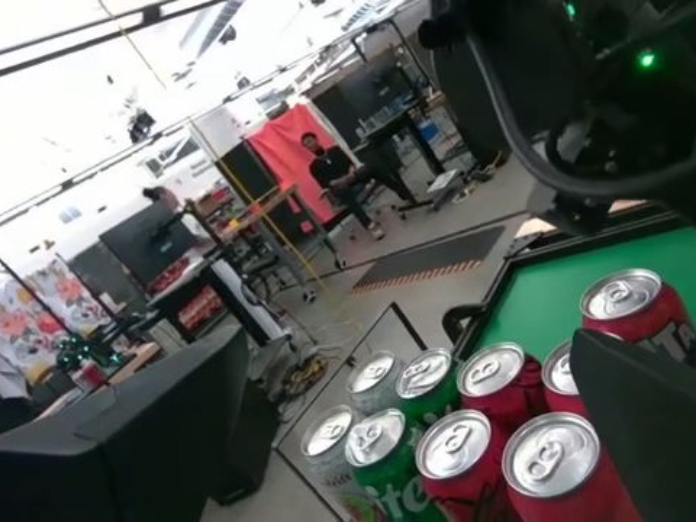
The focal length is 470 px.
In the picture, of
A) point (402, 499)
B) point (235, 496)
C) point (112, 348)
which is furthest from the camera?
point (112, 348)

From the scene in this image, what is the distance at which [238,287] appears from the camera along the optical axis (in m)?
3.645

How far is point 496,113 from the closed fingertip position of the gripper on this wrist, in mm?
136

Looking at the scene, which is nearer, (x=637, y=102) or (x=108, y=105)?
(x=637, y=102)

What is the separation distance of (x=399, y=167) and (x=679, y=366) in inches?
194.00

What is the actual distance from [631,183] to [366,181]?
181.74 inches

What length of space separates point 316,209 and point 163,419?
4.813m

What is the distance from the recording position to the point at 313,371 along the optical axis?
122.72 inches

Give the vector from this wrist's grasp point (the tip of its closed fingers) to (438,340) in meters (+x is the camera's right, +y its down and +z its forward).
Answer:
(0.471, 0.403, 2.382)

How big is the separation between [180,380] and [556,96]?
18.1 centimetres

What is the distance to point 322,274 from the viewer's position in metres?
4.941

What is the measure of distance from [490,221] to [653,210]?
2.871 metres

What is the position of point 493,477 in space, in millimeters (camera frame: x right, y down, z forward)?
(85, 127, 269)

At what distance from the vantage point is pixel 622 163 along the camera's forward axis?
0.228 meters

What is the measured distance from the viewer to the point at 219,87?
5008 millimetres

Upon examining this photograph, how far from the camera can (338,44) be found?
506.8 centimetres

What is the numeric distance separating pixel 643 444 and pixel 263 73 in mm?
5445

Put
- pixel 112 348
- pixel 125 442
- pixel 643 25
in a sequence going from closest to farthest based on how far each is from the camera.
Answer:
pixel 125 442, pixel 643 25, pixel 112 348

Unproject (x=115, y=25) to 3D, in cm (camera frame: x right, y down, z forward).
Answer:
(-142.6, -144.6, 293.5)

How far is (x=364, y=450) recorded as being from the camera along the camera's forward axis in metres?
0.340

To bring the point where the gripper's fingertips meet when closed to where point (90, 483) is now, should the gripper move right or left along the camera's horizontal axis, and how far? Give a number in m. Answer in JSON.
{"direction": "left", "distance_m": 0.045}

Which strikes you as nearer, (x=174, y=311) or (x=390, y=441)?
(x=390, y=441)

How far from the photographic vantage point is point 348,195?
4777 mm

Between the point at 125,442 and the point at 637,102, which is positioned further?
the point at 637,102

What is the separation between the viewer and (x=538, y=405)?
30.9cm

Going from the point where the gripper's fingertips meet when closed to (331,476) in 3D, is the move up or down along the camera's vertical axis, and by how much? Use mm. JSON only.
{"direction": "down", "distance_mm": 154}

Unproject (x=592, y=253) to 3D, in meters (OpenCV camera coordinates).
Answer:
(0.374, -0.012, 0.701)
